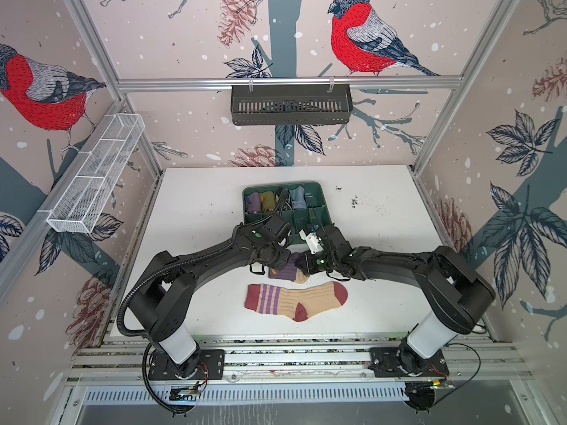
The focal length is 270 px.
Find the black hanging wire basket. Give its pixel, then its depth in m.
(281, 107), 1.074 m
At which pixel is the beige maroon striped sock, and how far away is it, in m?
(299, 304), 0.841 m
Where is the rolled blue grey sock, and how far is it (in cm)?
(299, 202), 102.1 cm
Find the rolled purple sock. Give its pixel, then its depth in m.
(255, 201), 1.023 m
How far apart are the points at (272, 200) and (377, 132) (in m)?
0.531
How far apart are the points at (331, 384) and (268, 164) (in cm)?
84.9
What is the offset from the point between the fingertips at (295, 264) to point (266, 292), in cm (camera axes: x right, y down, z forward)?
-9.6, 8.1, -3.4
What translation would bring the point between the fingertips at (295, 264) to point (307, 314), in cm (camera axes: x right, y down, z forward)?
3.1, 13.3, -7.8
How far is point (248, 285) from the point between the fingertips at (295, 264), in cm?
16.8
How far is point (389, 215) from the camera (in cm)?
107.2
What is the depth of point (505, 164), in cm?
77.0
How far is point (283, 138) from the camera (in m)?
1.157
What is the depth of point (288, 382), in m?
0.721
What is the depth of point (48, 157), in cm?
69.2
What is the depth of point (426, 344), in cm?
59.9
